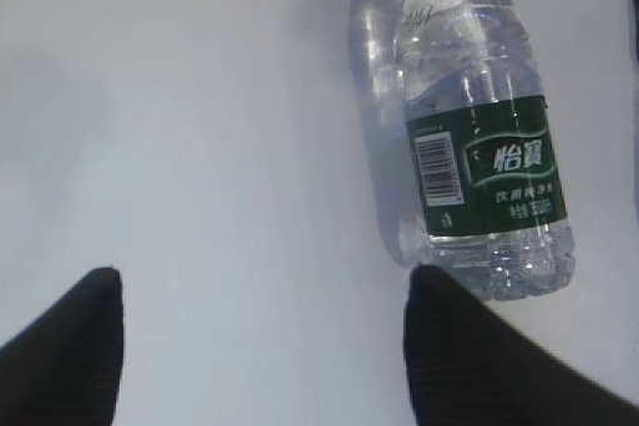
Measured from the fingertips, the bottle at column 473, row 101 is 7in away.
